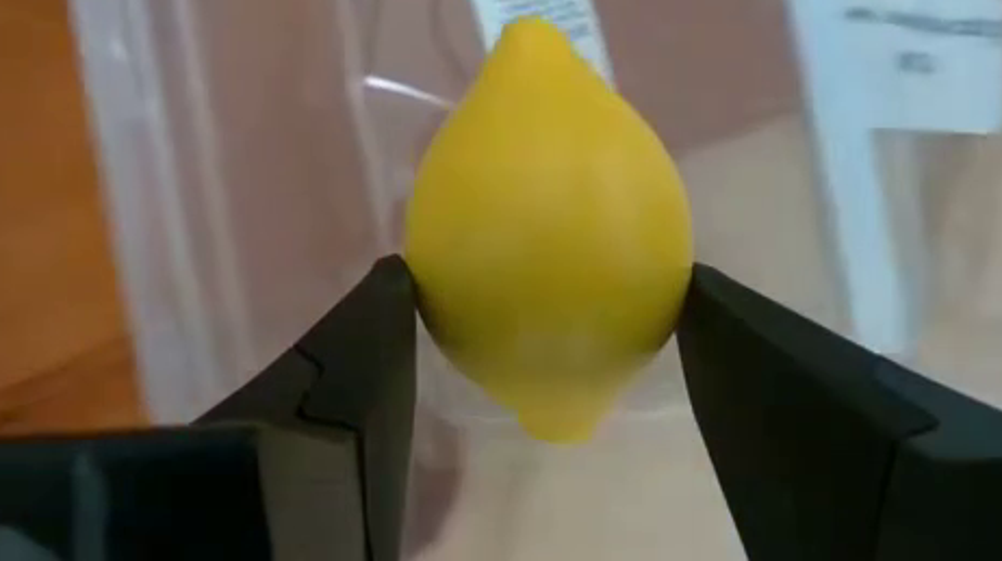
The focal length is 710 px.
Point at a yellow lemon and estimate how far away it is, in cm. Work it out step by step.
Position in the image: (549, 211)
Edge pixels: (448, 356), (639, 117)
Size in pixels = sqrt((639 - 448)**2 + (356 - 117)**2) = 306 px
Physical size ~ 4.3 cm
Depth = focal length * physical size / size in pixels = 710 * 4.3 / 306 = 10.0 cm
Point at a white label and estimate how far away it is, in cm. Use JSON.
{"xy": [929, 29], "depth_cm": 16.6}
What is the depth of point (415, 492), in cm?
15.9
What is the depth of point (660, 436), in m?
0.16
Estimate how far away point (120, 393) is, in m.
0.14
